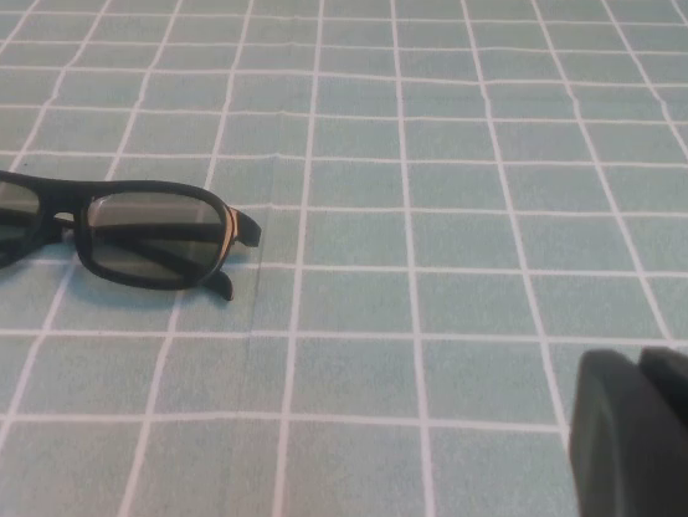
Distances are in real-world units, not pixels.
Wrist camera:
distance from the spot at pixel <545, 208> to the spot at pixel <370, 98> ... 124 mm
distance from the spot at pixel <354, 91> to the spot at pixel <319, 356> ... 194 mm
distance from the spot at pixel <571, 400> to the spot at pixel <653, 429> ... 187 mm
proximity winner the spot at pixel <653, 429> vs the spot at pixel <370, 98> ... the spot at pixel <653, 429>
